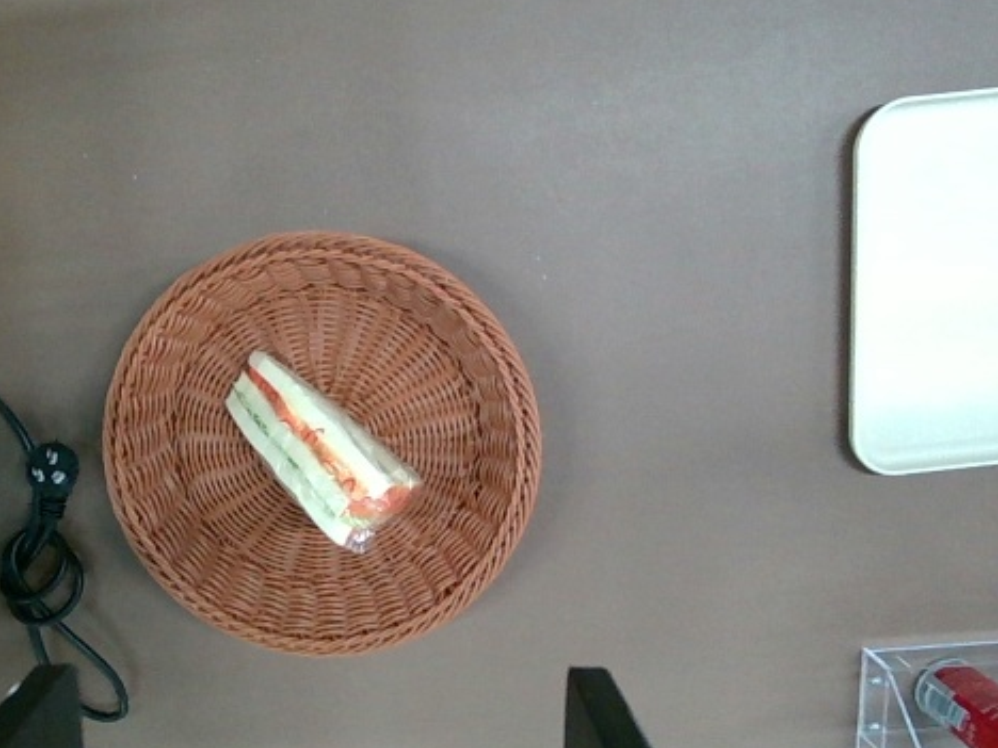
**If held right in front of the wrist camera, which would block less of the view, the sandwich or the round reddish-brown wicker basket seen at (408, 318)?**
The sandwich.

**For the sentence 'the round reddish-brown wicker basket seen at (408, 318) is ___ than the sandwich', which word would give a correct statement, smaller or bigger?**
Bigger.

